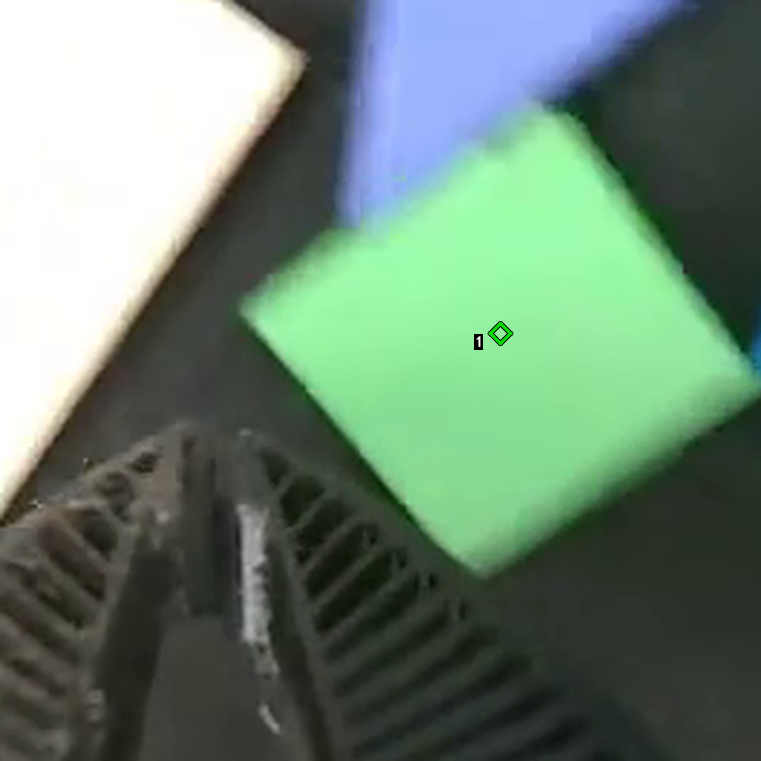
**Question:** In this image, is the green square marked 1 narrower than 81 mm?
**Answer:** Yes.

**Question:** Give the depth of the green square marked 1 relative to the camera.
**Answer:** Roughly 134 mm.

